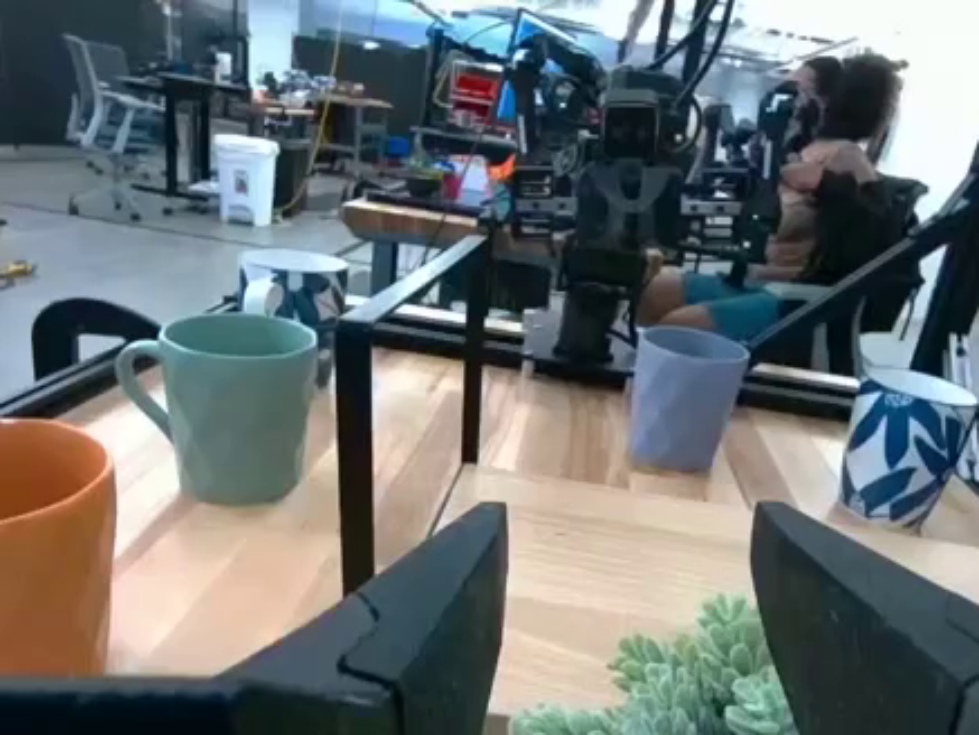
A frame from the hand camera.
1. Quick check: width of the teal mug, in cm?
10.6
